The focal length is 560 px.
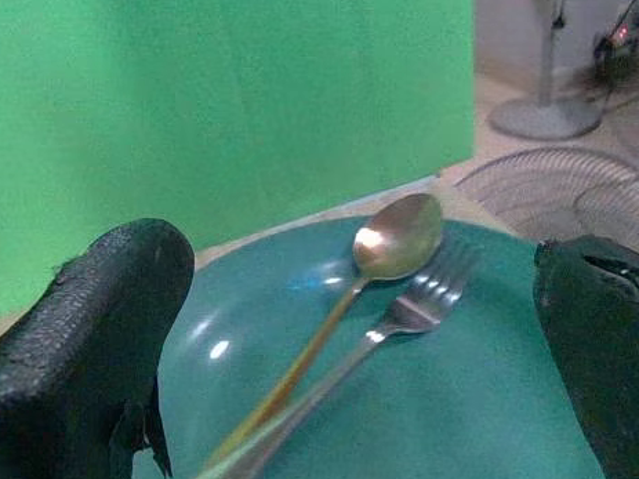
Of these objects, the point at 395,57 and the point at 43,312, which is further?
the point at 395,57

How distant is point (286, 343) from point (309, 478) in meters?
0.071

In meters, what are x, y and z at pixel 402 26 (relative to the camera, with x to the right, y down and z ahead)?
(0.053, -0.135, 0.353)

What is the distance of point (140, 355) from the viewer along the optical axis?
0.080m

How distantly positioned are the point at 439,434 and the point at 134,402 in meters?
0.188

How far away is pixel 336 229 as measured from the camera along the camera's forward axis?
13.00 inches

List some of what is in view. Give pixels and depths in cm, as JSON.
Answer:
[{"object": "spoon", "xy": [398, 239], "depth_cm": 30.3}]

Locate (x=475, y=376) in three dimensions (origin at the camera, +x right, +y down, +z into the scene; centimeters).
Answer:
(7.0, 6.1, 25.8)

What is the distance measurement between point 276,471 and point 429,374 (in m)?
0.081

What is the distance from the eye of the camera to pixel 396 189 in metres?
0.416

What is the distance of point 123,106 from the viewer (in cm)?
31.9

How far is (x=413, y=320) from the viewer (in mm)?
284

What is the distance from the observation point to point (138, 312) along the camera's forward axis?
3.10 inches

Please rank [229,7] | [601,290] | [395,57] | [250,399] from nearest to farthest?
[601,290] < [250,399] < [229,7] < [395,57]

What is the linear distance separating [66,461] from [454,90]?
1.225 feet

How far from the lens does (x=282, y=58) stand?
33.6cm

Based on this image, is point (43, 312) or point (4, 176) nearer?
point (43, 312)

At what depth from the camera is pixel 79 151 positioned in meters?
0.323
